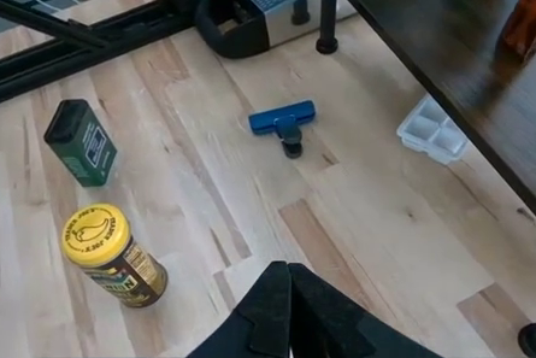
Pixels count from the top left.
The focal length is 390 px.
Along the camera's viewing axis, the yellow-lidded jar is 10.8 in out.
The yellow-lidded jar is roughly 1.7 in across.
